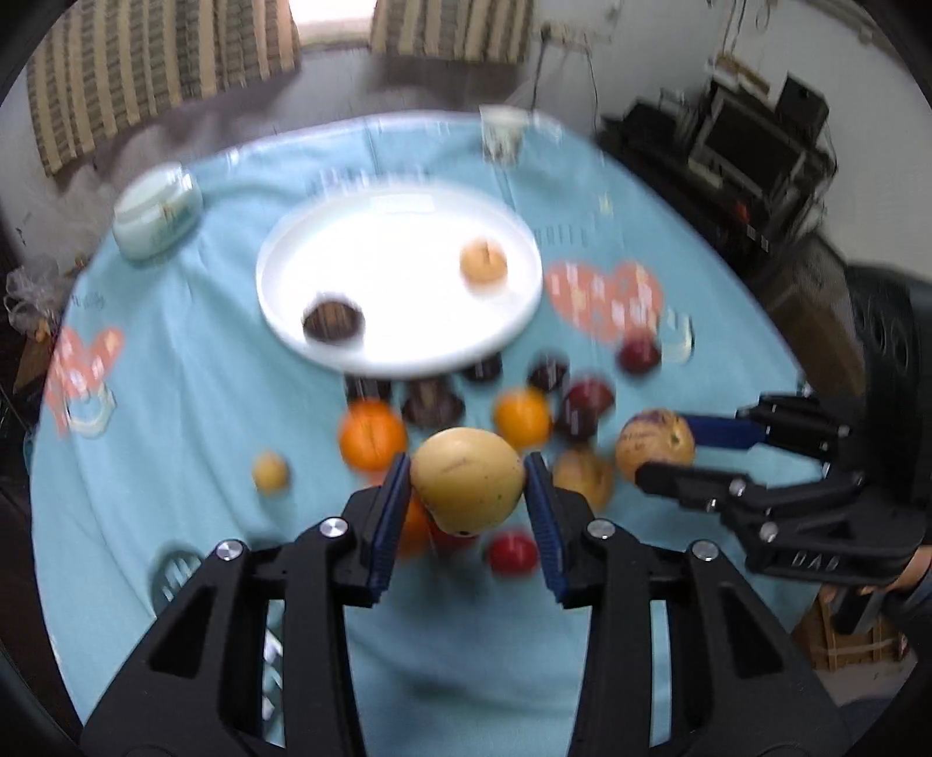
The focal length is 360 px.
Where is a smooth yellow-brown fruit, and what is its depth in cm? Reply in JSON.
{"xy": [467, 474], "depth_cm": 10.4}
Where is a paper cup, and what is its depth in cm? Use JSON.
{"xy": [502, 124], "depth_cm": 41.6}
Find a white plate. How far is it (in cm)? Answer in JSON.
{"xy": [383, 246], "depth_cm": 33.9}
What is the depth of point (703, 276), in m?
0.393
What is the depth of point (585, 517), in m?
0.083
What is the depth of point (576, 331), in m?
0.314
